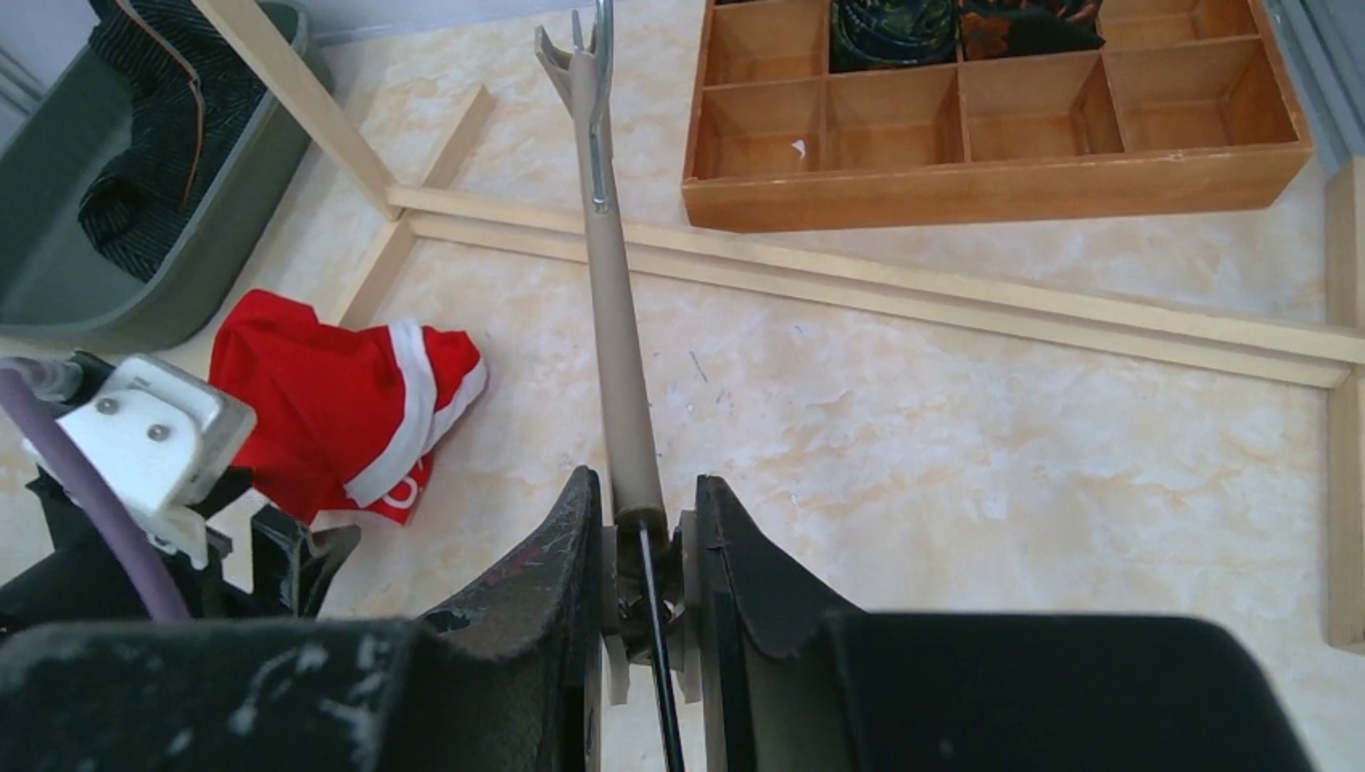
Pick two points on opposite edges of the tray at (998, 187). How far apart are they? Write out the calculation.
Real span ≈ 34.7 cm
Opposite edges: (691, 116), (1304, 116)
Span in pixels = 1304 - 691 = 613 px
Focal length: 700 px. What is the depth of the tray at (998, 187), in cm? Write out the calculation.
Depth = focal length · real span / span in pixels = 700 · 34.7 / 613 = 39.6 cm
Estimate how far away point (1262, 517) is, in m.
0.335
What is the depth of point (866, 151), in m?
0.481
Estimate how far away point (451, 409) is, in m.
0.423
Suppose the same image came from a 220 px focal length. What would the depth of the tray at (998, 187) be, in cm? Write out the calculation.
Depth = focal length · real span / span in pixels = 220 · 34.7 / 613 = 12.5 cm
